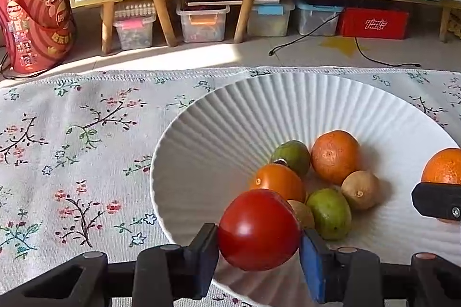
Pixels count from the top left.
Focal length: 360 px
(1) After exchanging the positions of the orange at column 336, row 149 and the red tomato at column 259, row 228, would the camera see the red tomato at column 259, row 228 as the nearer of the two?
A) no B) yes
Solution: A)
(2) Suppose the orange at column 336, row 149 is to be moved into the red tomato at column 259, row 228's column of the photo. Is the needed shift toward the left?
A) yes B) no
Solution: A)
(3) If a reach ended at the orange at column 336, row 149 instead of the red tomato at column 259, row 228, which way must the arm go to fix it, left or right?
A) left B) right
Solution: A)
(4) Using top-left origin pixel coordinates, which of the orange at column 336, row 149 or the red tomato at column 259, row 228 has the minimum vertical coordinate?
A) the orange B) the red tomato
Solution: A)
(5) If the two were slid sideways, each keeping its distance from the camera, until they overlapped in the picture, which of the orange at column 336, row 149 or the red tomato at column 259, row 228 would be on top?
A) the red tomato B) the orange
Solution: A)
